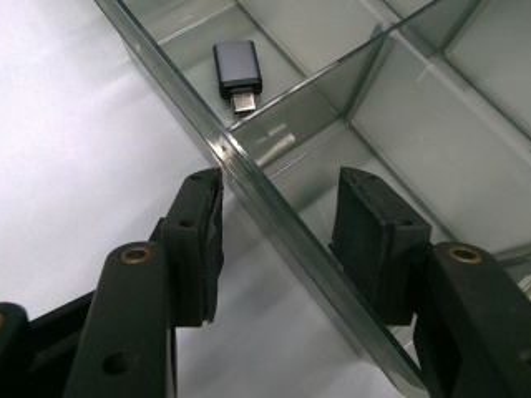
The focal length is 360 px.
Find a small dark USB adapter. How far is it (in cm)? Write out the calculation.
Pixel: (234, 53)
Edges: (219, 80), (258, 73)
Size in the image = √((258 - 219)² + (80 - 73)²) = 40 px
Real size ≈ 1.3 cm
Depth = focal length · real size / size in the image = 360 · 1.3 / 40 = 11.7 cm
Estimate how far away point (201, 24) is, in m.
0.13
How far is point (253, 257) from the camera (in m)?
0.11
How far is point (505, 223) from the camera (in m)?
0.09
